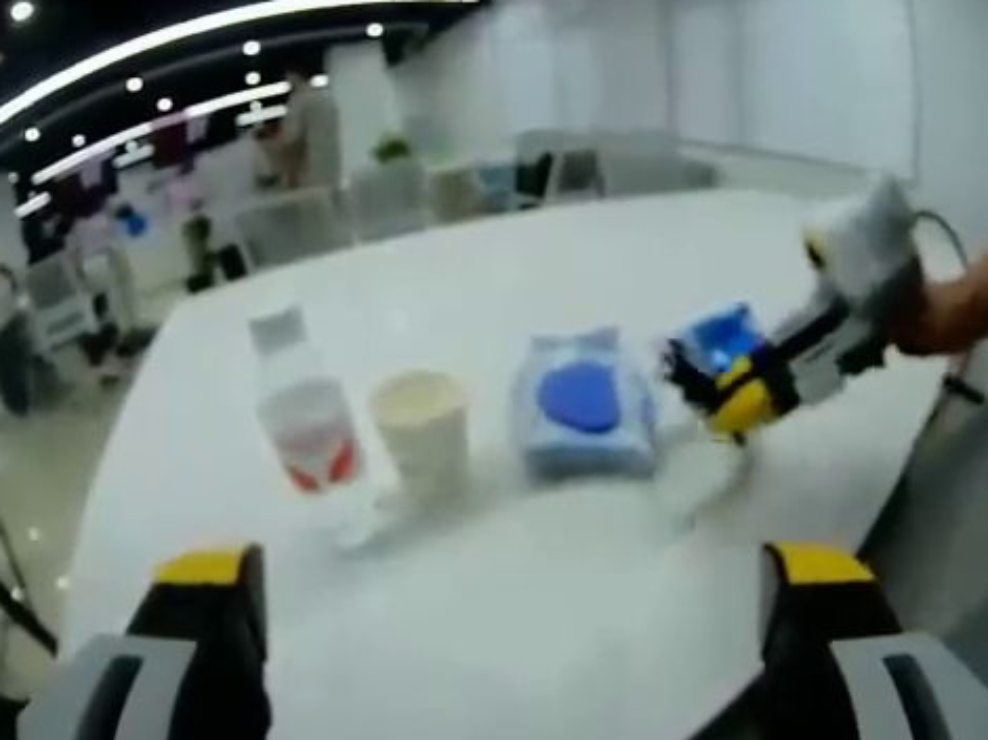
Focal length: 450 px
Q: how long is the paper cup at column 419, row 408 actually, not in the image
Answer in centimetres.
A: I'd guess 9.5 centimetres.
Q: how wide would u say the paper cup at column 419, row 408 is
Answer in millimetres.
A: I'd say 58 millimetres.
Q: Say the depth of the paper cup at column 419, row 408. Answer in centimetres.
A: Maybe 30.3 centimetres.
